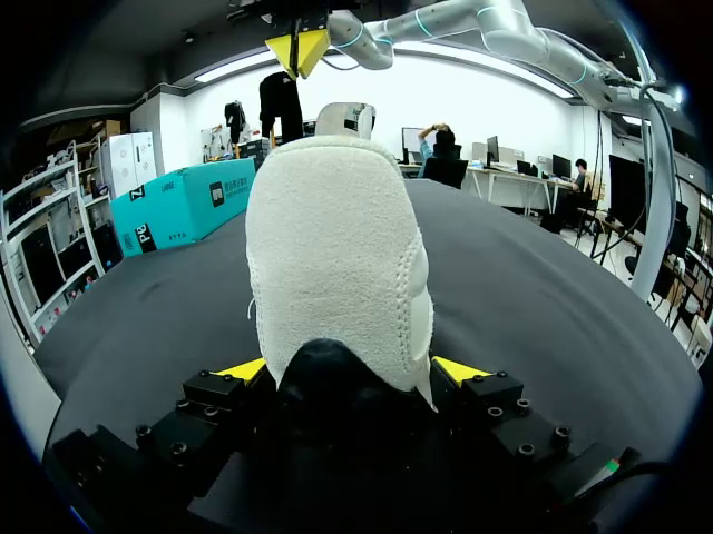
Relative to the camera, point column 276, row 268 sits at a depth of 7.1 cm.
Relative to the camera, point column 371, row 276 sits at a depth of 7.0 cm.
Relative to the camera, point column 439, row 197 sits at a depth of 58.9 cm.
Relative to the camera, point column 407, row 94 sits at a depth of 251.4 cm.
Relative to the camera, point column 201, row 129 sits at a depth of 256.3 cm.
Relative to the camera, point column 396, row 304 sits at a depth of 7.1 cm.
Point column 181, row 171 is at a depth of 32.6 cm.
